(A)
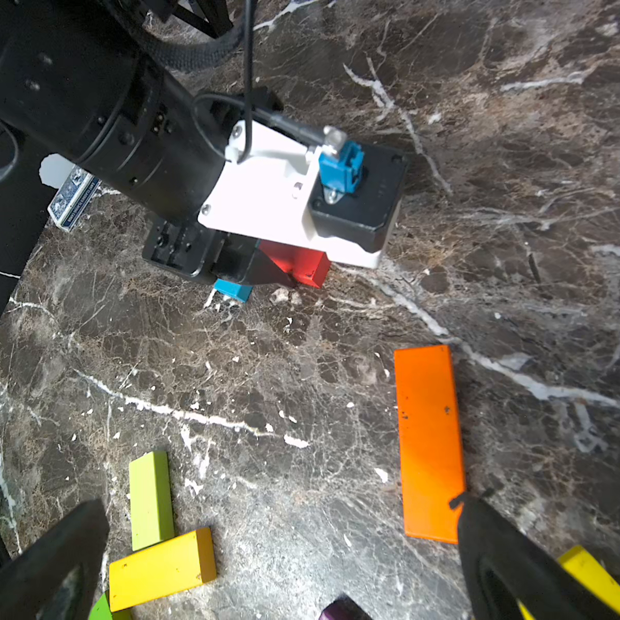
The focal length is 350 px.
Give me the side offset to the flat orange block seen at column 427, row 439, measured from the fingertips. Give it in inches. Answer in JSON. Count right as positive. {"right_in": 3.0}
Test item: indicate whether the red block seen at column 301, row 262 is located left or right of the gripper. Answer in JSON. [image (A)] {"estimate": "right"}
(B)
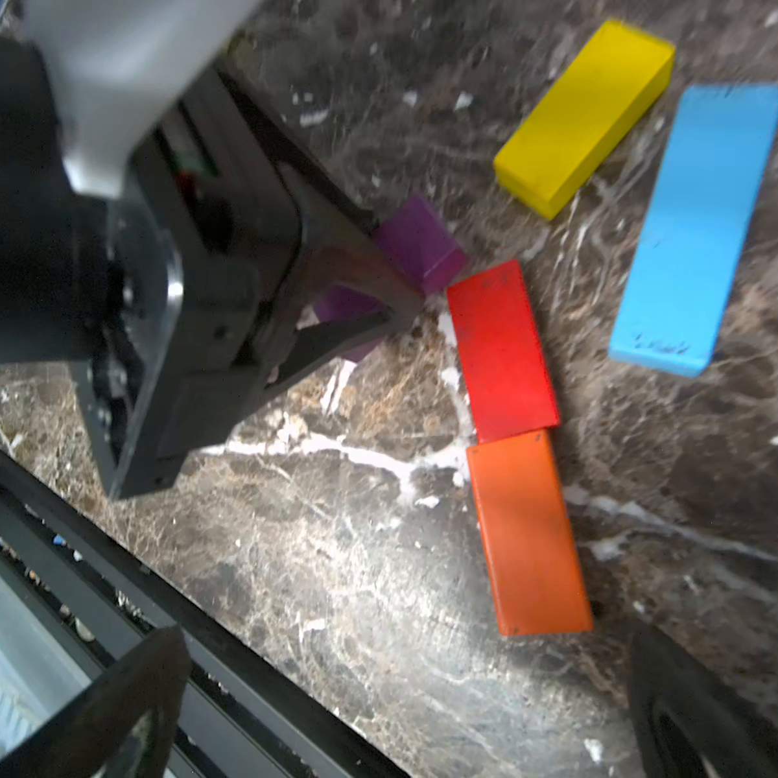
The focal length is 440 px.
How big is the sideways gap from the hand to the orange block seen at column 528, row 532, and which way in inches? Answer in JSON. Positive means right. {"right_in": 1.7}
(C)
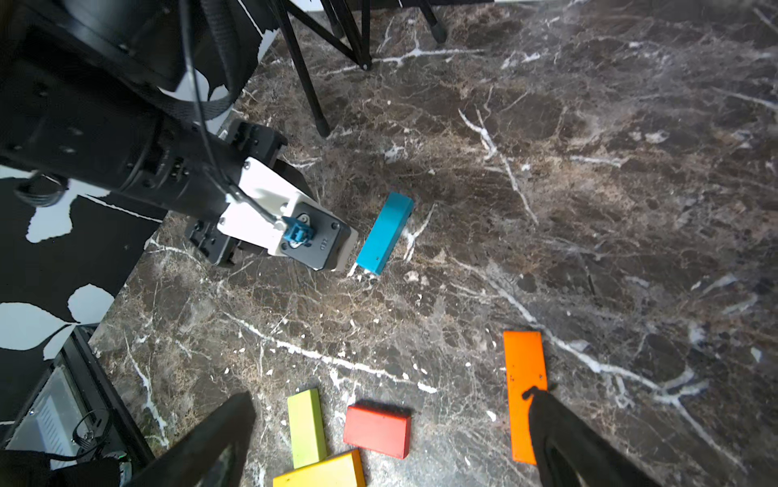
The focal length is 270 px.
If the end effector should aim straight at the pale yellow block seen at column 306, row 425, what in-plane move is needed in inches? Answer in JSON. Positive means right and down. {"right_in": -3.1, "down_in": 7.1}
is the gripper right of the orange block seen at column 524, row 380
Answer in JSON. {"estimate": false}
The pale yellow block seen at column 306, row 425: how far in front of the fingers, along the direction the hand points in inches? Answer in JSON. {"estimate_in": 4.2}
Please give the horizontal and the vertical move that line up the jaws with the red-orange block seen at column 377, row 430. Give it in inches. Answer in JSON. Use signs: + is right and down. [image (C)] {"right_in": -0.3, "down_in": 6.2}
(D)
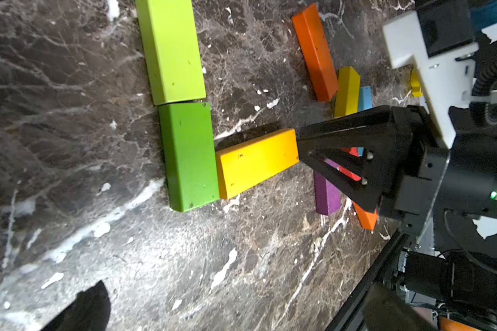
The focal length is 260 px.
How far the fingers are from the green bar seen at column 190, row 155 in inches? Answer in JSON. {"estimate_in": 3.2}
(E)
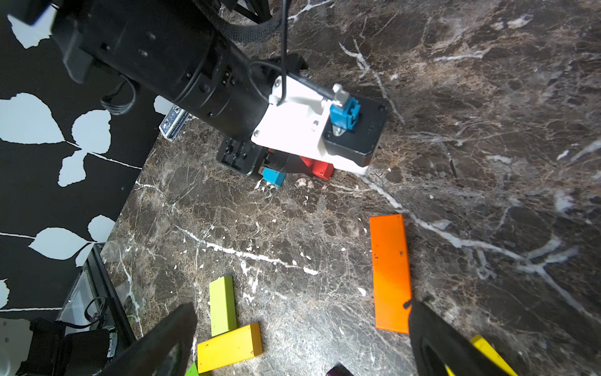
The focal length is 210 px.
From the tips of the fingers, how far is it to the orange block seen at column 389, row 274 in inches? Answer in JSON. {"estimate_in": 4.6}
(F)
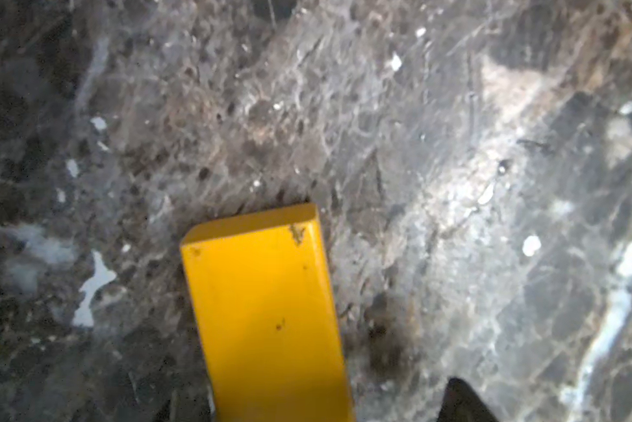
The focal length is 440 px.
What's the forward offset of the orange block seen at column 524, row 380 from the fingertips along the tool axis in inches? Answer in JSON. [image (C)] {"estimate_in": 3.6}
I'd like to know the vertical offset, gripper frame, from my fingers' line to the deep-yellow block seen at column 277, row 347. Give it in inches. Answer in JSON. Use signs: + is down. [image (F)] {"down_in": -0.5}
